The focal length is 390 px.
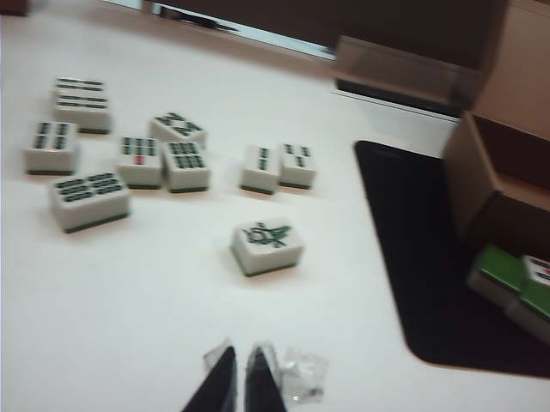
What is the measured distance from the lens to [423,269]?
1.038 ft

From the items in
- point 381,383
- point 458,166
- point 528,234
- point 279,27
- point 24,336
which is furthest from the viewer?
point 279,27

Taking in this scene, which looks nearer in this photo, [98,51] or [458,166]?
[458,166]

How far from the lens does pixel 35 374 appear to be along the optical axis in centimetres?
18.7

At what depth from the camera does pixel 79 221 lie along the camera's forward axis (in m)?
0.256

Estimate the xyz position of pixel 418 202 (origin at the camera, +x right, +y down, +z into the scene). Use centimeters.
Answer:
(13.6, -0.5, 39.3)

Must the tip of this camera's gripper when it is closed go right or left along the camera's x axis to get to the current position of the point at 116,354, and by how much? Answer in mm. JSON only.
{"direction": "left", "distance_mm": 77}

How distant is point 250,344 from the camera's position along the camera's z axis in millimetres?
228

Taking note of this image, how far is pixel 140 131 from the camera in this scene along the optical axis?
371mm

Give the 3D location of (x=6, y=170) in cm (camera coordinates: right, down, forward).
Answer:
(-20.3, -2.7, 28.8)

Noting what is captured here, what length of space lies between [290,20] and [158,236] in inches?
20.08

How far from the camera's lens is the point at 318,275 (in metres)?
0.284

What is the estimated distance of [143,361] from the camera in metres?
0.206

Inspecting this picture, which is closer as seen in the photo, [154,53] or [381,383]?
[381,383]

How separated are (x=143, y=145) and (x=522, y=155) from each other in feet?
1.413

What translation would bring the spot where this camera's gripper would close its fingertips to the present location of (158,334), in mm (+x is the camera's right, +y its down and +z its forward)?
(-60, 33, 124)

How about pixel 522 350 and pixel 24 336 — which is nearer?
pixel 24 336

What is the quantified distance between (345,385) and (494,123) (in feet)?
1.233

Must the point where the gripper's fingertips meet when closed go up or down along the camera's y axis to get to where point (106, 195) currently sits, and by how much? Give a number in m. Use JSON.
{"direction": "up", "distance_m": 0.046}

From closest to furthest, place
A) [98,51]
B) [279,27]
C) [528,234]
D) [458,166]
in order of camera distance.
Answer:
[528,234]
[458,166]
[98,51]
[279,27]

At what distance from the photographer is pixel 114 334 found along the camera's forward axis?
213mm

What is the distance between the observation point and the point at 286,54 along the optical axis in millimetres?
659

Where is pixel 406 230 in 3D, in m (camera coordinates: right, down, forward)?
(0.111, 0.021, 0.351)

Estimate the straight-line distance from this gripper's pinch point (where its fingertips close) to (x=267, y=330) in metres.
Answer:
0.148

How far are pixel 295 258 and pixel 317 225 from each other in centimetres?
5.9

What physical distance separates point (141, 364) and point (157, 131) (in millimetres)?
213

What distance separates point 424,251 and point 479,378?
11.0 centimetres
